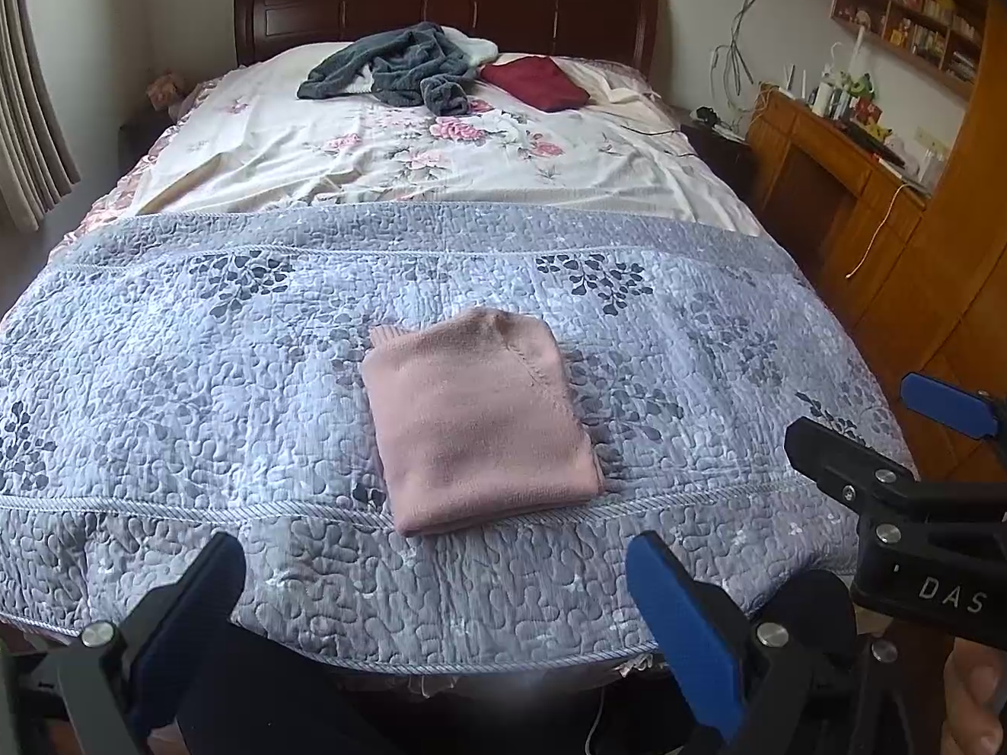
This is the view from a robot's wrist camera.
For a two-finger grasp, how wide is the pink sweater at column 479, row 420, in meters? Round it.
I'd estimate 0.22 meters.

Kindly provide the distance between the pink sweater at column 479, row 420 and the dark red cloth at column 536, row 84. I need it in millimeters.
Roughly 1354 millimeters in a straight line.

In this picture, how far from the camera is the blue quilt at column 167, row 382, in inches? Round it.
I'd say 21 inches.

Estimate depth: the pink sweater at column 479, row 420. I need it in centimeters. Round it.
It's about 48 centimeters away.

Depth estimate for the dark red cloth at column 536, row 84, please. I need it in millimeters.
I'd estimate 1247 millimeters.

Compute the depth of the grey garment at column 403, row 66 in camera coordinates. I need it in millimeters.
I'd estimate 1176 millimeters.

